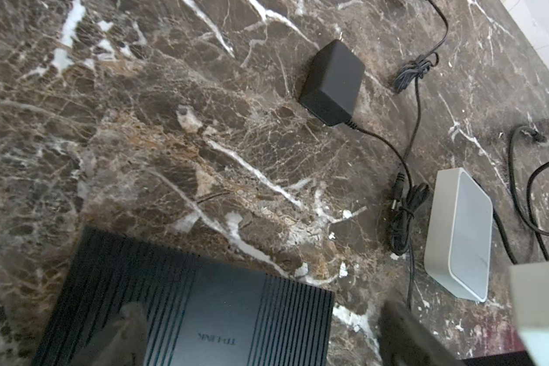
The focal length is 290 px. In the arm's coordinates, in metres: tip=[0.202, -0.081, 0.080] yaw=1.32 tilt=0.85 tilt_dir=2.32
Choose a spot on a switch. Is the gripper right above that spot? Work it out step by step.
Switch: at (209, 326)
Going straight down, the gripper lands at: (202, 293)
Offset right in the image ~ 0.005 m
Offset up in the image ~ -0.014 m
Image right, in the arm's axes = (cos(yaw), sin(yaw)) = (cos(1.32), sin(1.32)) = (0.248, 0.969)
Image up, in the arm's axes = (-sin(yaw), cos(yaw)) = (-0.969, 0.248)
Move = offset right * image right + offset up * image up = 0.005 * (0.248, 0.969) + (-0.014) * (-0.969, 0.248) = (0.015, 0.001) m
New position = tip + move = (0.202, -0.081) + (0.015, 0.001) = (0.217, -0.080) m
Length of the move = sqrt(0.015**2 + 0.001**2) = 0.015 m
Lined up (within 0.02 m)? 0.015 < 0.02, so yes
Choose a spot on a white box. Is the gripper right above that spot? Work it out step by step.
White box: at (458, 236)
Going straight down, the gripper lands at: (202, 293)
Offset right in the image ~ 0.247 m
Offset up in the image ~ 0.017 m
Image right, in the arm's axes = (cos(yaw), sin(yaw)) = (cos(1.32), sin(1.32)) = (0.248, 0.969)
Image up, in the arm's axes = (-sin(yaw), cos(yaw)) = (-0.969, 0.248)
Move = offset right * image right + offset up * image up = 0.247 * (0.248, 0.969) + 0.017 * (-0.969, 0.248) = (0.045, 0.244) m
New position = tip + move = (0.202, -0.081) + (0.045, 0.244) = (0.247, 0.163) m
Length of the move = sqrt(0.045**2 + 0.244**2) = 0.248 m
Lined up (within 0.02 m)? 0.248 >= 0.02, so no
